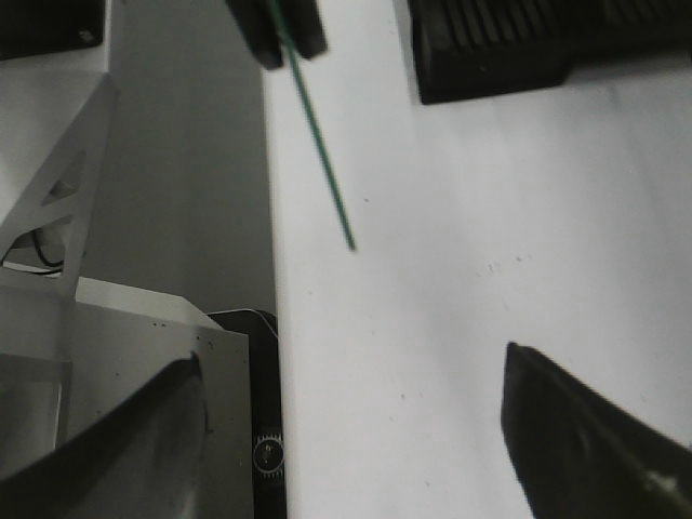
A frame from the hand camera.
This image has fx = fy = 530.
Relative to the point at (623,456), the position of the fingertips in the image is higher.
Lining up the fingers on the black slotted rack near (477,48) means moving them 7.7 cm to the right and 7.0 cm up.
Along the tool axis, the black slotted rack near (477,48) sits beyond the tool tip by 25.2 cm.
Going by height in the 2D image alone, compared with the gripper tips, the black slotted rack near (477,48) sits higher.
